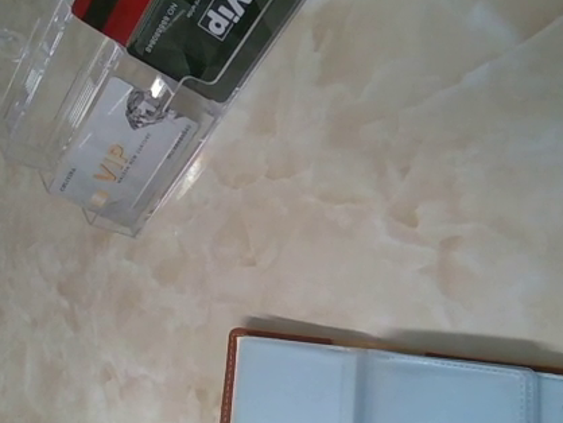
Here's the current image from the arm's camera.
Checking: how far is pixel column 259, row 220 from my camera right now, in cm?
26.5 cm.

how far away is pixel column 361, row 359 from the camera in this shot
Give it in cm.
20.2 cm.

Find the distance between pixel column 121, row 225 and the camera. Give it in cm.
32.4 cm.

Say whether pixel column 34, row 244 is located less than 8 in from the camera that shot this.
No.

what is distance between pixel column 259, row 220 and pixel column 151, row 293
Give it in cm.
9.5 cm.

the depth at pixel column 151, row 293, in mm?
315 mm.

